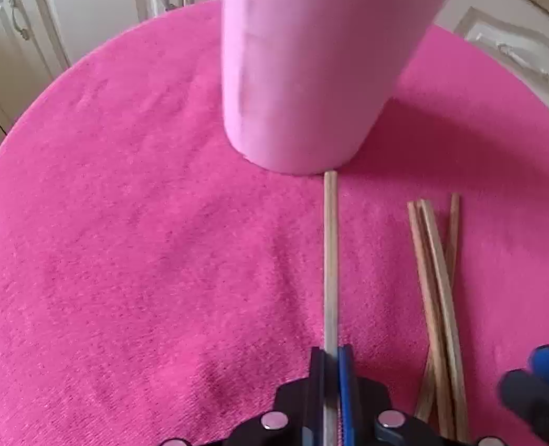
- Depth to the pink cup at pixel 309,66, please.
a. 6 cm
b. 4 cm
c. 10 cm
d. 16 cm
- c
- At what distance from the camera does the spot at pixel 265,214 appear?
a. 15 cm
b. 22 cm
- a
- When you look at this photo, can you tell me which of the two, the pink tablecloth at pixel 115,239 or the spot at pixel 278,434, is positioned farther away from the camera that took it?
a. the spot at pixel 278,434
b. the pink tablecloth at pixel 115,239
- b
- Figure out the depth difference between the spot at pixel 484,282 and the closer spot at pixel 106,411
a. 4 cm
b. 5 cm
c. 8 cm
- a
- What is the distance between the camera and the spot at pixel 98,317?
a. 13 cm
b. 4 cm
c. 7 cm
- a
